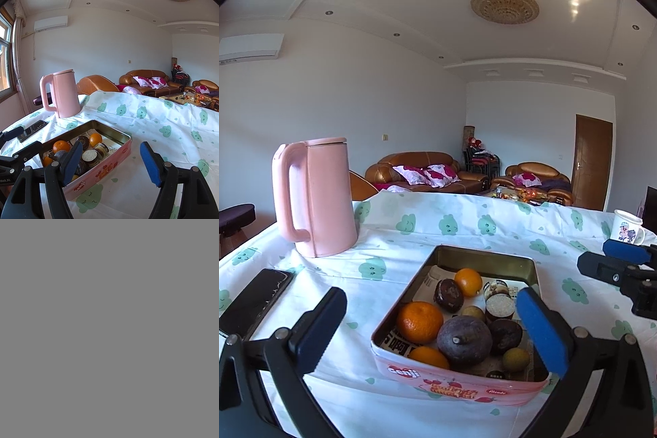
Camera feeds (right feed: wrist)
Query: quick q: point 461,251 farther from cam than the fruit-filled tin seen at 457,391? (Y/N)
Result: Y.
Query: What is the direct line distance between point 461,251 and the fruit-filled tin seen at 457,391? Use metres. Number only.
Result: 0.204
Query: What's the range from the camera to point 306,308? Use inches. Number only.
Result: 8.1
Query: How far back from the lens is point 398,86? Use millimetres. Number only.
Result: 2742
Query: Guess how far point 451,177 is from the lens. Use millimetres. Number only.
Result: 3207
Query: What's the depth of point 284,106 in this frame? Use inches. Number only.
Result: 59.2
